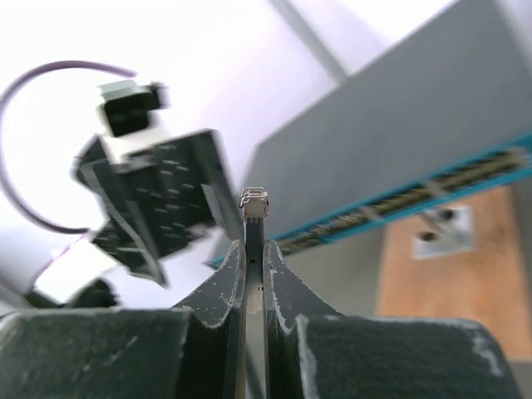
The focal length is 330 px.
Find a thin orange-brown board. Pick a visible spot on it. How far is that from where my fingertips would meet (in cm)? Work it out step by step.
Where the fingertips would meet: at (257, 246), depth ≈ 14.9 cm
Thin orange-brown board: at (479, 284), depth ≈ 48.1 cm
Forward = object depth - fingertip depth = 48.1 - 14.9 = 33.2 cm
Right of the fingertips ≈ 32.2 cm
Down from the fingertips ≈ 10.3 cm
Total distance = sqrt(forward^2 + right^2 + down^2) = sqrt(33.2^2 + 32.2^2 + 10.3^2) = 47.4 cm
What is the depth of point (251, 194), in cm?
13.5
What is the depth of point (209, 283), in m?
0.094
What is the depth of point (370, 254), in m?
0.697
